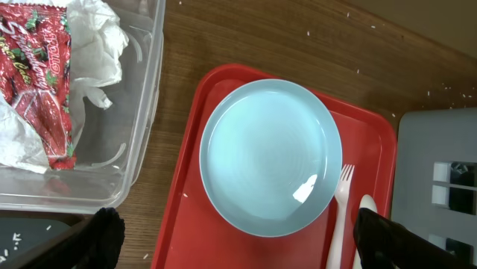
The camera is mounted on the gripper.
[request] Test item: indicate whether the white plastic fork located at (343, 196) is located left or right of the gripper.
[reply] Right.
[request] Robot, how far are your fingertips from the textured red tray located at (216, 93)? Round it.
[reply] 8 in.
[request] Are my finger tips less than 14 in off from the pale blue round plate located at (270, 155)? Return a boolean.
[reply] True
[request] How far forward, along the gripper's axis, is the white plastic fork located at (343, 196) from the tips of the jaws? Round it.
[reply] 7 in.
